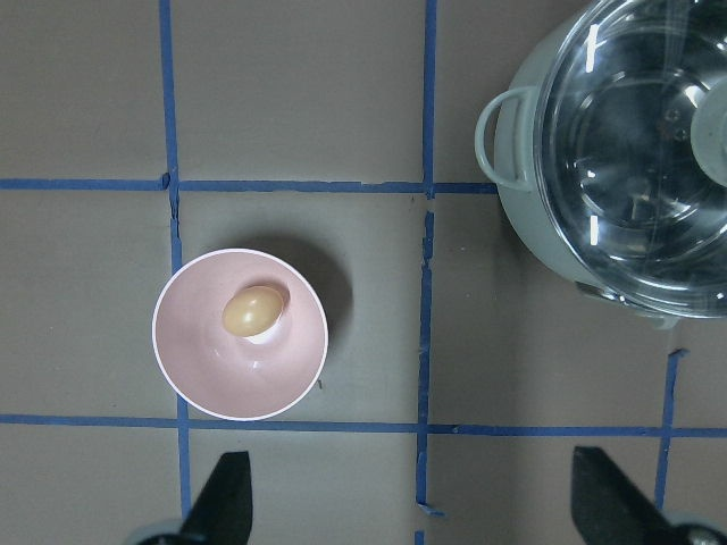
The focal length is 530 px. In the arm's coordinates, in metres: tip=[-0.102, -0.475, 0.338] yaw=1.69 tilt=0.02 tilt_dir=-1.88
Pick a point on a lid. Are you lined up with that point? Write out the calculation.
Lid: pixel (632, 114)
Going straight down, the gripper lands at: (388, 296)
Offset right in the picture ≈ 0.202 m
Offset up in the picture ≈ 0.155 m
Picture right, in the arm's axes = (cos(yaw), sin(yaw)) = (cos(1.69), sin(1.69)) = (-0.119, 0.993)
Picture up, in the arm's axes = (-sin(yaw), cos(yaw)) = (-0.993, -0.119)
Move = offset right * picture right + offset up * picture up = 0.202 * (-0.119, 0.993) + 0.155 * (-0.993, -0.119) = (-0.178, 0.182) m
Target = tip + move = (-0.102, -0.475) + (-0.178, 0.182) = (-0.280, -0.293) m
Length of the move = sqrt((-0.178)^2 + 0.182^2) = 0.255 m
Lined up (within 0.02 m)? 0.255 >= 0.02, so no
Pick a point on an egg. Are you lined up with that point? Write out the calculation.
Egg: pixel (253, 311)
Going straight down, the gripper lands at: (388, 296)
Offset right in the picture ≈ -0.121 m
Offset up in the picture ≈ -0.006 m
Picture right, in the arm's axes = (cos(yaw), sin(yaw)) = (cos(1.69), sin(1.69)) = (-0.119, 0.993)
Picture up, in the arm's axes = (-sin(yaw), cos(yaw)) = (-0.993, -0.119)
Move = offset right * picture right + offset up * picture up = -0.121 * (-0.119, 0.993) + (-0.006) * (-0.993, -0.119) = (0.020, -0.119) m
Target = tip + move = (-0.102, -0.475) + (0.020, -0.119) = (-0.082, -0.594) m
Length of the move = sqrt(0.020^2 + (-0.119)^2) = 0.121 m
Lined up (within 0.02 m)? 0.121 >= 0.02, so no
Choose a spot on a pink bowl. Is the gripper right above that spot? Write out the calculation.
Pink bowl: pixel (235, 379)
Going straight down, the gripper lands at: (388, 296)
Offset right in the picture ≈ -0.145 m
Offset up in the picture ≈ -0.072 m
Picture right, in the arm's axes = (cos(yaw), sin(yaw)) = (cos(1.69), sin(1.69)) = (-0.119, 0.993)
Picture up, in the arm's axes = (-sin(yaw), cos(yaw)) = (-0.993, -0.119)
Move = offset right * picture right + offset up * picture up = -0.145 * (-0.119, 0.993) + (-0.072) * (-0.993, -0.119) = (0.089, -0.135) m
Target = tip + move = (-0.102, -0.475) + (0.089, -0.135) = (-0.013, -0.610) m
Length of the move = sqrt(0.089^2 + (-0.135)^2) = 0.162 m
Lined up (within 0.02 m)? 0.162 >= 0.02, so no
